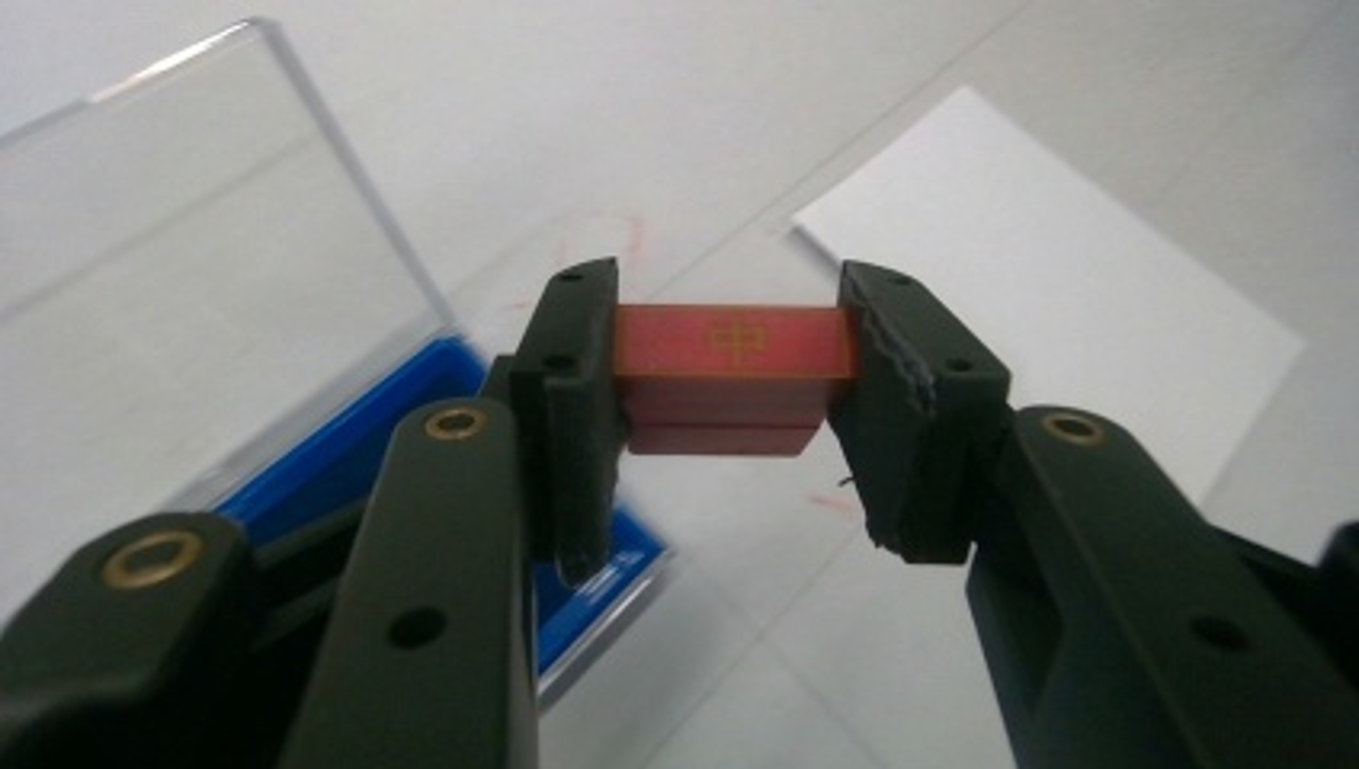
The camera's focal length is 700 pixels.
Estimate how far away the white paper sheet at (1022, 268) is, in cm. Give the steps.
True size ≈ 14.8 cm
Edges: (875, 158), (1242, 434)
Size in pixels = sqrt((1242 - 875)^2 + (434 - 158)^2) = 459 px
Distance from the camera = focal length * true size / size in pixels = 700 * 14.8 / 459 = 22.6 cm
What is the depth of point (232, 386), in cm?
19.3
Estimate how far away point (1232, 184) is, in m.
0.262
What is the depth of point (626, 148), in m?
0.240
